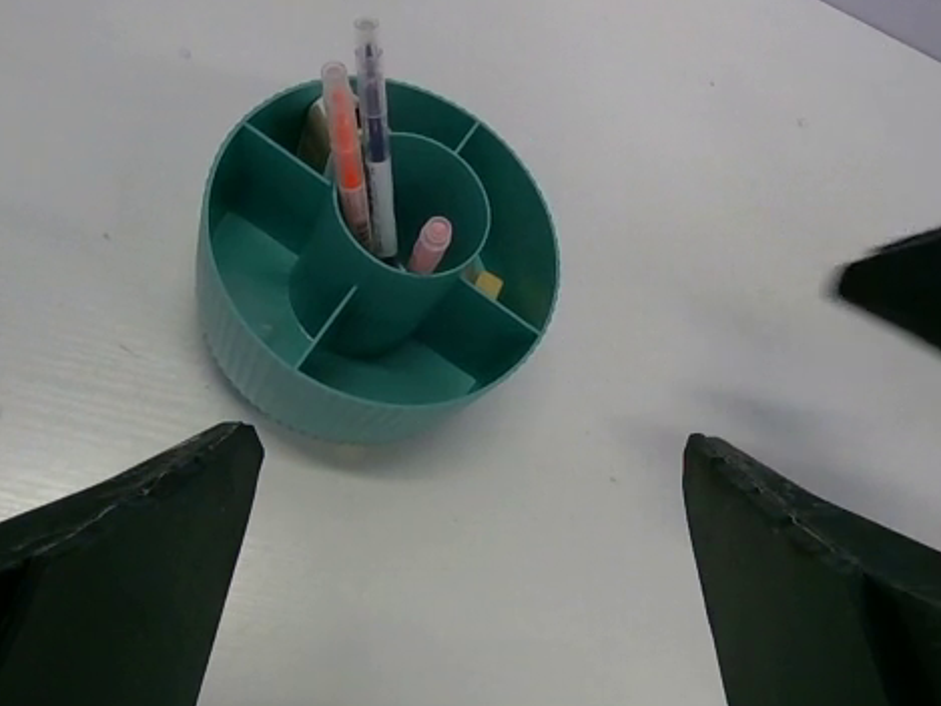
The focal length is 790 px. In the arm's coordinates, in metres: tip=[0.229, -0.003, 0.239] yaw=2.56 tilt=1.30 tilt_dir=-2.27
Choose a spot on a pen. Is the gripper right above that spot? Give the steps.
Pen: pixel (366, 29)
Spot straight below the gripper: (275, 579)
Gap right in the image ≈ -0.015 m (as if seen from straight overhead; perspective puts the point's pixel right of the landing spot)
Gap up in the image ≈ 0.153 m
Image right, in the arm's axes = (cos(yaw), sin(yaw)) = (cos(2.56), sin(2.56)) = (-0.836, 0.549)
Image up, in the arm's axes = (-sin(yaw), cos(yaw)) = (-0.549, -0.836)
Move = gap right * image right + gap up * image up = -0.015 * (-0.836, 0.549) + 0.153 * (-0.549, -0.836) = (-0.071, -0.136) m
Target = tip + move = (0.229, -0.003) + (-0.071, -0.136) = (0.158, -0.139) m
Distance to move = sqrt((-0.071)^2 + (-0.136)^2) = 0.153 m
Lined up (within 0.02 m)? 0.153 >= 0.02, so no
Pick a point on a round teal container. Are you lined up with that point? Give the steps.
Round teal container: pixel (352, 349)
Spot straight below the gripper: (275, 579)
Gap right in the image ≈ 0.016 m
Gap up in the image ≈ 0.096 m
Image right, in the arm's axes = (cos(yaw), sin(yaw)) = (cos(2.56), sin(2.56)) = (-0.836, 0.549)
Image up, in the arm's axes = (-sin(yaw), cos(yaw)) = (-0.549, -0.836)
Move = gap right * image right + gap up * image up = 0.016 * (-0.836, 0.549) + 0.096 * (-0.549, -0.836) = (-0.066, -0.071) m
Target = tip + move = (0.229, -0.003) + (-0.066, -0.071) = (0.163, -0.074) m
Distance to move = sqrt((-0.066)^2 + (-0.071)^2) = 0.097 m
Lined up (within 0.02 m)? 0.097 >= 0.02, so no
